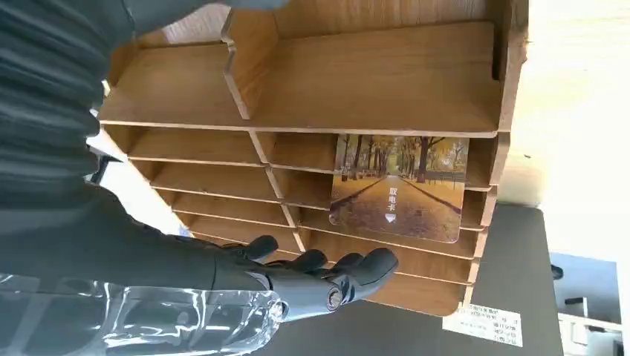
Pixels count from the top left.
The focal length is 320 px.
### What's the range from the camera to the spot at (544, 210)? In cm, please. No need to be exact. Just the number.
38

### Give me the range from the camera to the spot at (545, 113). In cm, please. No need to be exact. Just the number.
24

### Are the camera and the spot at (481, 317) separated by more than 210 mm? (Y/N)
Y

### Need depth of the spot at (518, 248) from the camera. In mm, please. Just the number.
340

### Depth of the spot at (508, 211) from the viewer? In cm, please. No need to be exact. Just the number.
37

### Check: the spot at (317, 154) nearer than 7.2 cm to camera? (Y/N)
N

